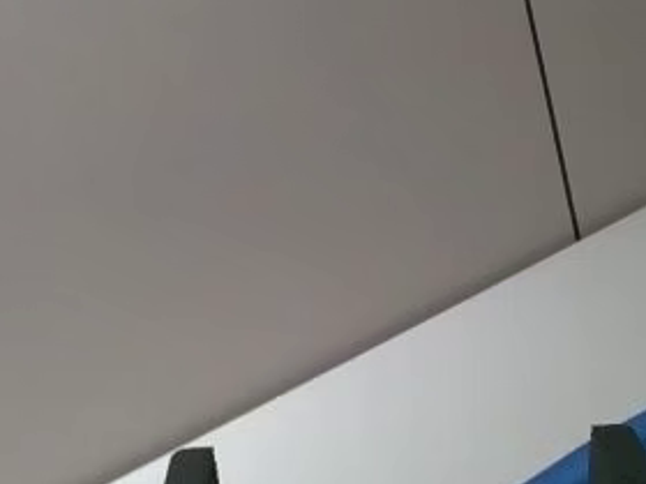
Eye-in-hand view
Q1. How far away does the surface at 111,422 sit from the point where this was shot (cm)? No need to be exact. Digits only.
A1. 54

Q2. In this picture, how far from the camera is the surface at 44,399 (cm)? No need to be exact. Digits only.
A2. 52

Q3. Give the depth of the surface at 148,369 relative to the camera. Give it in cm. No need to be exact. Digits only.
A3. 54

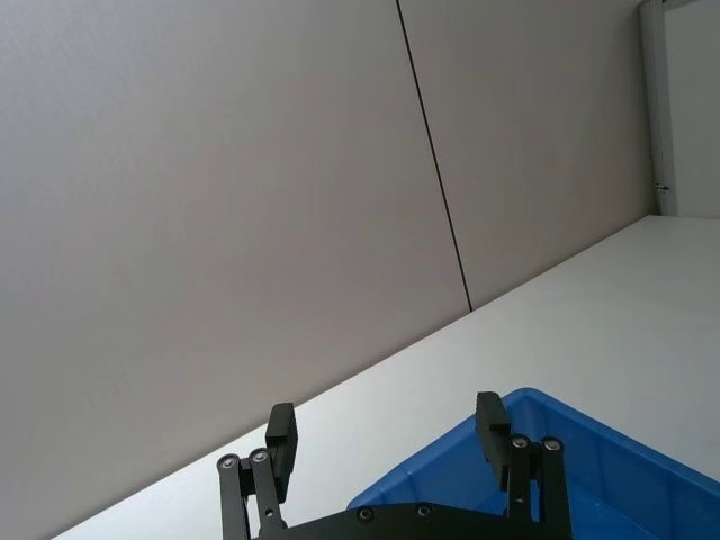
Q4. How far away does the surface at 487,510 sit from the point where this was shot (cm)? No need to be exact. Digits only.
A4. 34

Q5. In this picture, how far from the camera is the surface at 456,135 (cm)? No need to be exact. Digits only.
A5. 60

Q6. Give the depth of the surface at 678,29 relative to the camera. Give it in cm. No need to be exact. Digits only.
A6. 64

